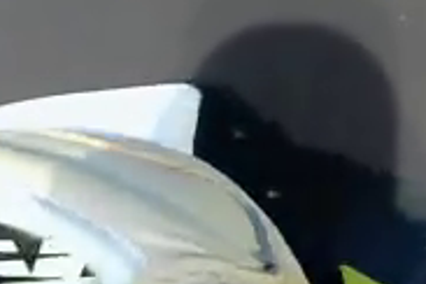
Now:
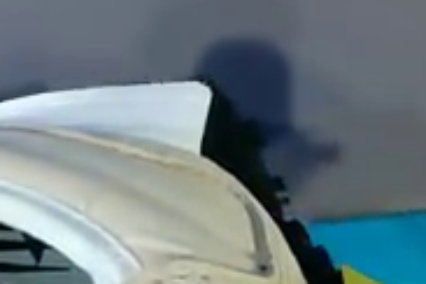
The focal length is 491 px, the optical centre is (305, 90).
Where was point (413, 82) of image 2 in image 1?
out of view
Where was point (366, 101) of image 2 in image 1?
out of view
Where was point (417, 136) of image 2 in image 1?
out of view
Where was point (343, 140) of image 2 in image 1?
out of view
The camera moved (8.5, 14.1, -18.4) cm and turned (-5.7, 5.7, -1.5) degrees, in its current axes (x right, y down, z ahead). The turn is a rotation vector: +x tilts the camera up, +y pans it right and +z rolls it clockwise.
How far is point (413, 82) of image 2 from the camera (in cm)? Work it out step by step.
Same point in image 1: out of view, so can't triangulate
Estimated depth ≈ 38.3 cm
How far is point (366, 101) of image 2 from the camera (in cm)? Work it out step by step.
Same point in image 1: out of view, so can't triangulate
Estimated depth ≈ 38.0 cm
